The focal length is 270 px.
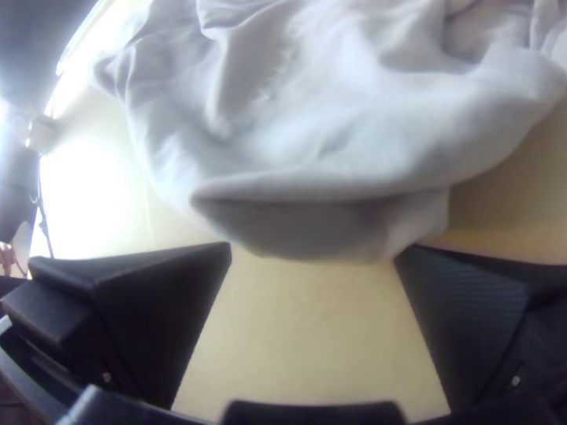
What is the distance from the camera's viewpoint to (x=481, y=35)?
0.355 ft

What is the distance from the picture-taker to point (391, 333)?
0.402 ft

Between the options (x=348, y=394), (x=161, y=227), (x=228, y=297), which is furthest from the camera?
(x=161, y=227)

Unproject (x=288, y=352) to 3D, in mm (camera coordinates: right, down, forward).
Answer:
(1, 83, 143)

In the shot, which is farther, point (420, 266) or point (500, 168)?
point (500, 168)

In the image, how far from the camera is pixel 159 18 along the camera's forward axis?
19.1cm

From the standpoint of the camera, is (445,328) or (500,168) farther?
(500,168)

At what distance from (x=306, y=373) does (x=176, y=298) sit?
4.03 inches

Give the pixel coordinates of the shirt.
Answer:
(330, 142)

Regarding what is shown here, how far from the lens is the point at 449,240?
0.12 m

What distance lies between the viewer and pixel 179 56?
6.54 inches

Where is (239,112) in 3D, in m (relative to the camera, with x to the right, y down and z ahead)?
(-0.023, -0.049, 0.127)

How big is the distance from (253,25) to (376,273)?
0.16 meters

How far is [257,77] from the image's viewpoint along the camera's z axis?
13.0 cm

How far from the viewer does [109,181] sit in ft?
0.79

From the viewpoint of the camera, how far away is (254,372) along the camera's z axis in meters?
0.15

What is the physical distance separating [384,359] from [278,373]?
0.06 m

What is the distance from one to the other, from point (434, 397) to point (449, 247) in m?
0.09
